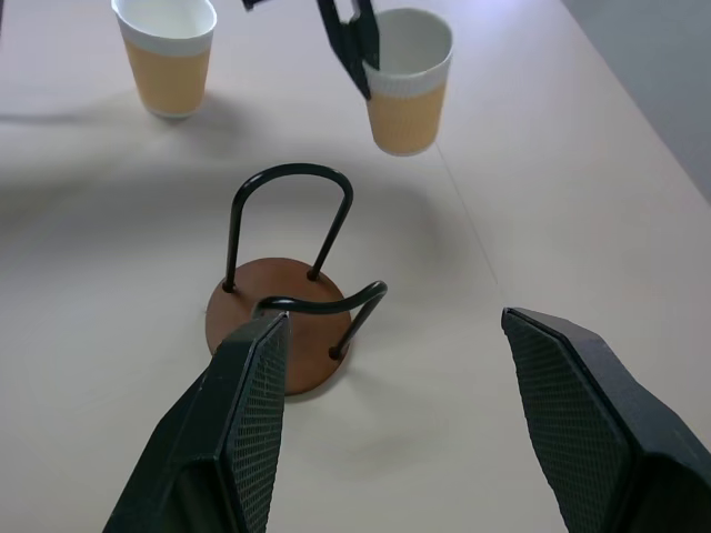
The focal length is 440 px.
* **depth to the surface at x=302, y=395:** 293 mm.
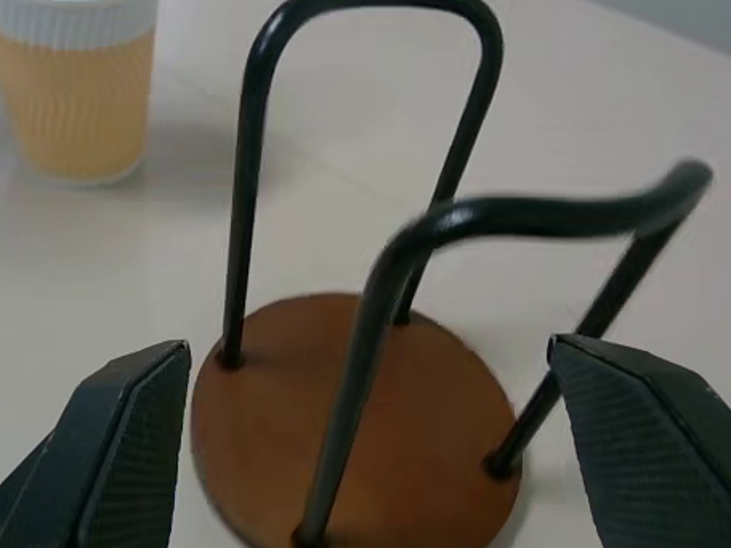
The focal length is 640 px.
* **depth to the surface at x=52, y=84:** 231 mm.
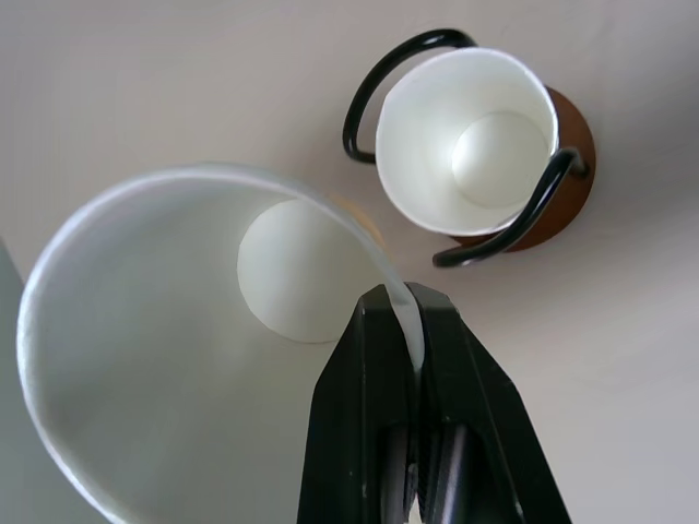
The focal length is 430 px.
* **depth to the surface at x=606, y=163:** 248 mm.
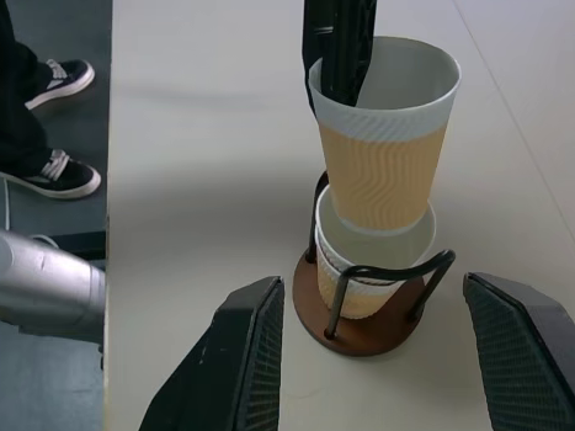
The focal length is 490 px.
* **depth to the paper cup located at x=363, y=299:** 313 mm.
